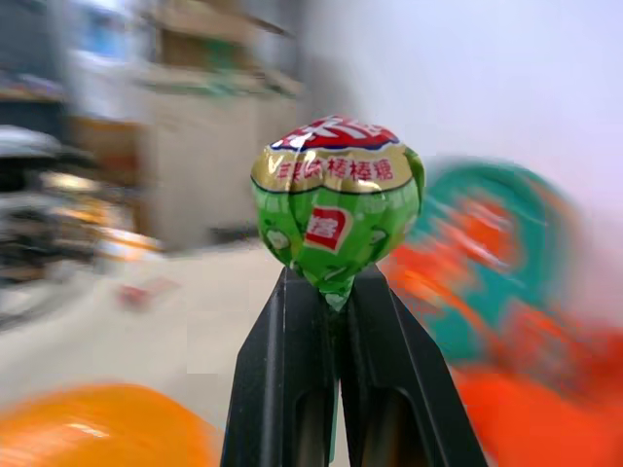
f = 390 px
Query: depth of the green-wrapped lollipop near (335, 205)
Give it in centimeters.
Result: The green-wrapped lollipop near (335, 205) sits about 6.2 cm away.
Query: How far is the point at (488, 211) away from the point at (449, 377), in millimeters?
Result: About 522 mm.
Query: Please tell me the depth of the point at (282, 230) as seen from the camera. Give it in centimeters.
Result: 6.6 cm or so.
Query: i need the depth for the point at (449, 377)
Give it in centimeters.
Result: Roughly 6.2 cm.
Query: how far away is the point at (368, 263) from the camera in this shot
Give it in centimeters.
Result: Approximately 6.8 cm.
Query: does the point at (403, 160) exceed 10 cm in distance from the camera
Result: no
